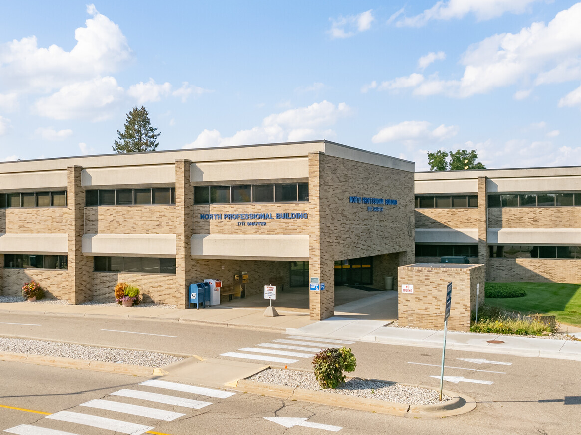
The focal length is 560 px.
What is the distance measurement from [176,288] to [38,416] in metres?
18.3

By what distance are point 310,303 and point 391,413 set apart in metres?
13.9

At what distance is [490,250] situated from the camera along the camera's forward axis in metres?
44.4

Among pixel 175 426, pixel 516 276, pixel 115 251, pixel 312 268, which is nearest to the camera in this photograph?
pixel 175 426

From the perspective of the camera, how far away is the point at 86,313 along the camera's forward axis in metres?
30.2

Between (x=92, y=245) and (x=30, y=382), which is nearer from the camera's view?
(x=30, y=382)

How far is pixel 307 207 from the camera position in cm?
2820

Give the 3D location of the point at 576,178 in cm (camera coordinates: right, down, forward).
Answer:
(2075, -280, 4141)

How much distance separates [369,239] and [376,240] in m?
0.91

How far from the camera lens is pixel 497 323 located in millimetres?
24894

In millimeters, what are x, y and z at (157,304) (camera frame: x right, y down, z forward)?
(-7790, 5062, 32757)

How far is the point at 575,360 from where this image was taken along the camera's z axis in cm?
1992

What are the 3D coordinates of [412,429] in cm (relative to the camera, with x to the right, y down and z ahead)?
(274, 479, 1274)

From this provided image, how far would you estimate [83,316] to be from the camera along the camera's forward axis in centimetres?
2975

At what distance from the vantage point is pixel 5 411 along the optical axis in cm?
1395

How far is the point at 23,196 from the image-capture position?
3573cm

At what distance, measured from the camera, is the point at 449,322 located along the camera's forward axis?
25763mm

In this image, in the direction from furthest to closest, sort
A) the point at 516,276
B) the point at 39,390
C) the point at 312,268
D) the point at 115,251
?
the point at 516,276 > the point at 115,251 > the point at 312,268 > the point at 39,390

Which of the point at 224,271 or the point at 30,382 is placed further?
the point at 224,271

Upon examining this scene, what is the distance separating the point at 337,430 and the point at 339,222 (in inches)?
669

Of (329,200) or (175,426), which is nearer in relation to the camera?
(175,426)

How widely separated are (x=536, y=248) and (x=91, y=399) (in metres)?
36.9

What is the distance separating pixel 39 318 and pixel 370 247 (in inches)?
721
